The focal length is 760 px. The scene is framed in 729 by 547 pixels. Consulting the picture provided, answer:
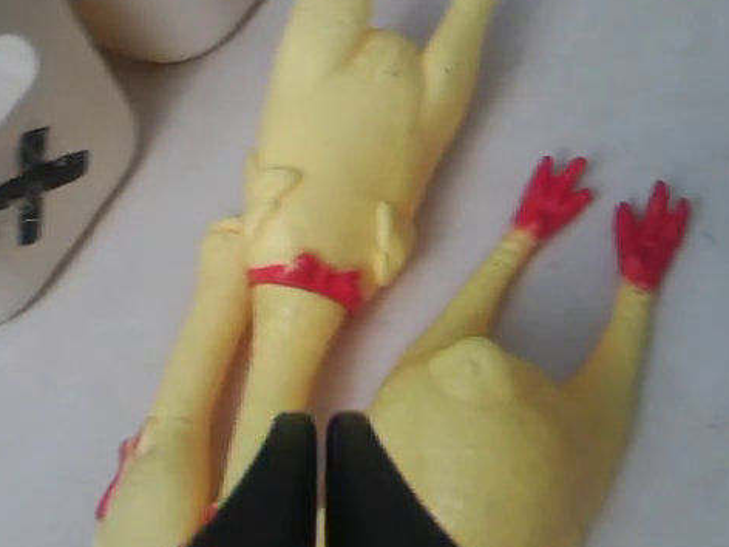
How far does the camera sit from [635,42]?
37.2 cm

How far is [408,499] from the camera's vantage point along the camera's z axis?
90mm

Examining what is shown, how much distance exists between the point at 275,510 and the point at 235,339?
240 millimetres

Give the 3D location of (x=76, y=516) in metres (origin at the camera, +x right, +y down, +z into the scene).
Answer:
(-0.124, 0.105, 0.324)

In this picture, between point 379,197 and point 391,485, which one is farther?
point 379,197

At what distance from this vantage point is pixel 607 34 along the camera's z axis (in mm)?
378

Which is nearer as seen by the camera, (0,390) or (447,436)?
(447,436)

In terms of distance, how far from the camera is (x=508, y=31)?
394 millimetres

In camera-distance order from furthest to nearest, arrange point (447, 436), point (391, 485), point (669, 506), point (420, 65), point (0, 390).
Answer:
point (0, 390), point (420, 65), point (669, 506), point (447, 436), point (391, 485)

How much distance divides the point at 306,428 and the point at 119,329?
27.8cm

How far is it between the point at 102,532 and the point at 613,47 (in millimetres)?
314

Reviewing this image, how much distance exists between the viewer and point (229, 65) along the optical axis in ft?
1.421

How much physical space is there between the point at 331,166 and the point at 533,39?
153mm

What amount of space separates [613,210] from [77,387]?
0.256 m

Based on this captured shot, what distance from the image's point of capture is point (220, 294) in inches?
12.66

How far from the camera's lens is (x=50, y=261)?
0.373 metres

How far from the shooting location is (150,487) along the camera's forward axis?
0.284m

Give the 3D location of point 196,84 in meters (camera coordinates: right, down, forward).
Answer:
(-0.097, -0.109, 0.432)

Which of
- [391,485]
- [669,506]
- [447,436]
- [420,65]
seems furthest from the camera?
[420,65]

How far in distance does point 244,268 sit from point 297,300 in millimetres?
44

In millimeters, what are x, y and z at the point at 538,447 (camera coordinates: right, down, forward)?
(51, 51, 229)

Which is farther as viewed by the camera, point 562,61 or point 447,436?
point 562,61

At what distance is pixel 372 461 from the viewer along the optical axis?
0.099m
